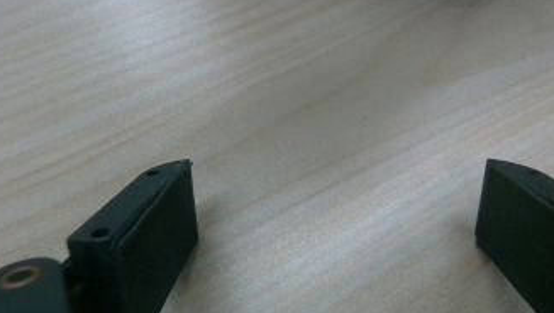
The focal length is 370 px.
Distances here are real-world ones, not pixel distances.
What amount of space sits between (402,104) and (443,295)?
2.54 inches

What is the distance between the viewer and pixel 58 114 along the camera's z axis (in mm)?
132

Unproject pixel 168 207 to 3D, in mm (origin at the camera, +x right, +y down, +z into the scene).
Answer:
(-22, 11, 79)

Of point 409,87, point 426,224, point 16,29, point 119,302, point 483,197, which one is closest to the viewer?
point 119,302

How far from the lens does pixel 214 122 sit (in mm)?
127

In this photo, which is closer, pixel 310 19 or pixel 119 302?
pixel 119 302

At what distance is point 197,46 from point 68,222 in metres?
0.08

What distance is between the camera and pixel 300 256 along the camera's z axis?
0.10 metres

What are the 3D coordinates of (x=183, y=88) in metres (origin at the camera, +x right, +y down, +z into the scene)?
(-0.033, -0.024, 0.135)

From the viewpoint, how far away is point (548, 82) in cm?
12.9

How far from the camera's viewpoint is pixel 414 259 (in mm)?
102

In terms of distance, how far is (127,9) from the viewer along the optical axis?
0.513 feet

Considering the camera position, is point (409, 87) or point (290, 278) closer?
point (290, 278)

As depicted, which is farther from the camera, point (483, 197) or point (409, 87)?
point (409, 87)

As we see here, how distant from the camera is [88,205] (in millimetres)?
115

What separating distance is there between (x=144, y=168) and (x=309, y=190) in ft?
0.17

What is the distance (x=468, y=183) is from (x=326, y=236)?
49mm

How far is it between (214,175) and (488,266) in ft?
0.28

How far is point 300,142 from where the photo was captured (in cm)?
12.2

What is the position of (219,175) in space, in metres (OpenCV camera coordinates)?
(-0.018, 0.006, 0.118)

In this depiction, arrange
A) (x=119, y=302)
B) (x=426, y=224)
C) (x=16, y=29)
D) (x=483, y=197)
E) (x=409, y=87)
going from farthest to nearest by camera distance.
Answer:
(x=16, y=29) → (x=409, y=87) → (x=426, y=224) → (x=483, y=197) → (x=119, y=302)

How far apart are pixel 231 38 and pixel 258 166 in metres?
0.06

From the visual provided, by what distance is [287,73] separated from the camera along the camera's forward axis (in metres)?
0.14
